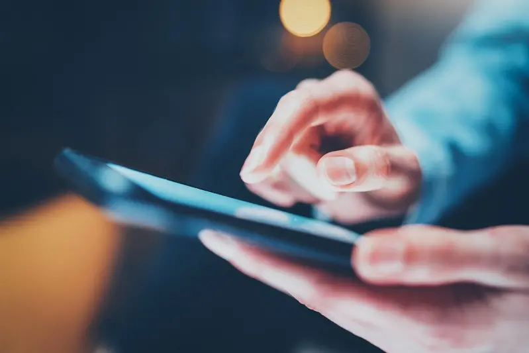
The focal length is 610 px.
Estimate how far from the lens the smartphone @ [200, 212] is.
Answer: 26.2 cm
